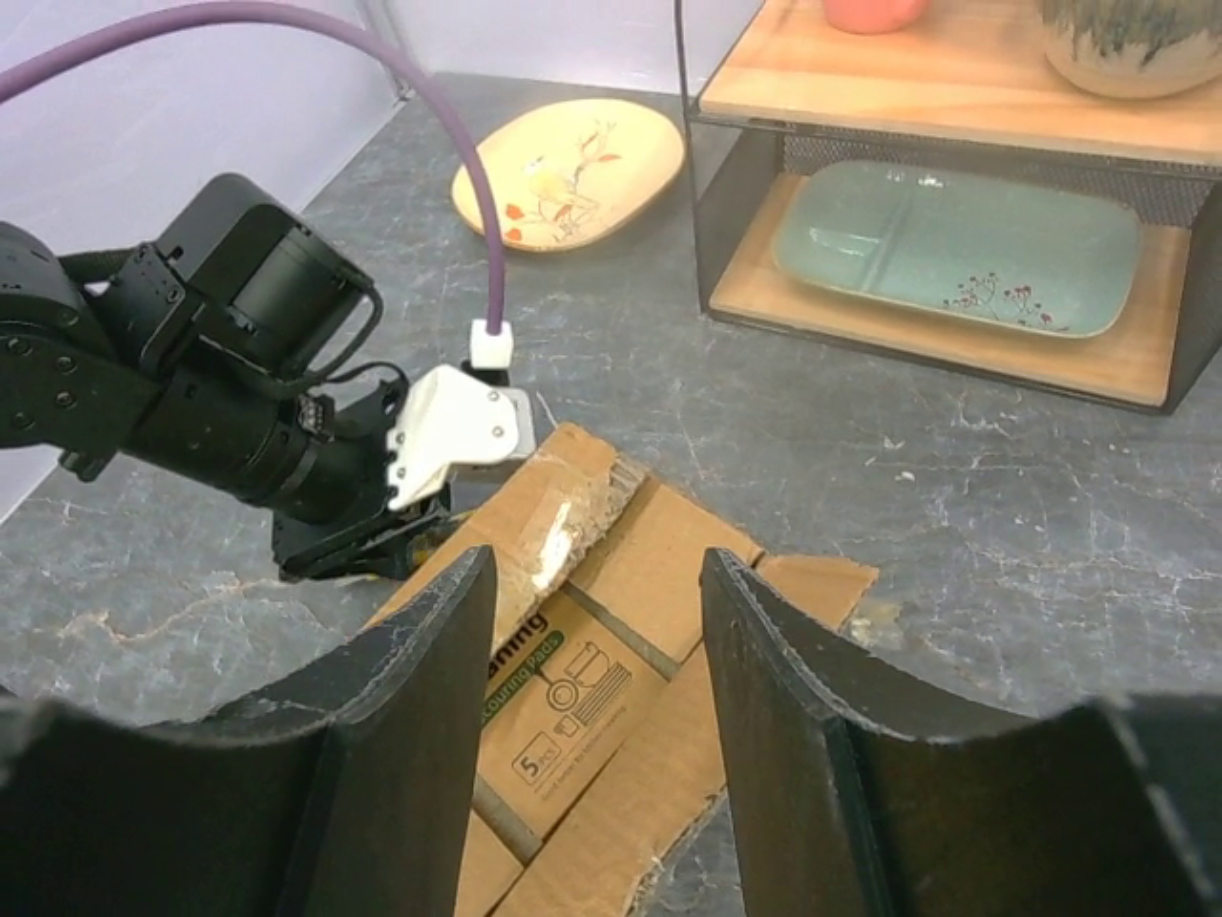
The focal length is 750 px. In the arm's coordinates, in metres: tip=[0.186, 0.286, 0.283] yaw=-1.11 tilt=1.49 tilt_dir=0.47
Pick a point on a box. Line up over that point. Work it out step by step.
Box: pixel (587, 845)
Where the gripper would land: (676, 733)
Error right in the picture ≈ -0.031 m
Error up in the picture ≈ -0.031 m
Picture right, in the arm's axes = (cos(yaw), sin(yaw)) = (cos(-1.11), sin(-1.11)) = (0.445, -0.896)
Picture up, in the arm's axes = (-sin(yaw), cos(yaw)) = (0.896, 0.445)
Move = error right × picture right + error up × picture up = -0.031 × (0.445, -0.896) + (-0.031) × (0.896, 0.445) = (-0.042, 0.014) m
Target = tip + move = (0.186, 0.286) + (-0.042, 0.014) = (0.144, 0.300) m
Length of the move = √((-0.042)² + 0.014²) = 0.044 m
Lined up to begin with (within 0.02 m)? 0.044 ≥ 0.02, so no
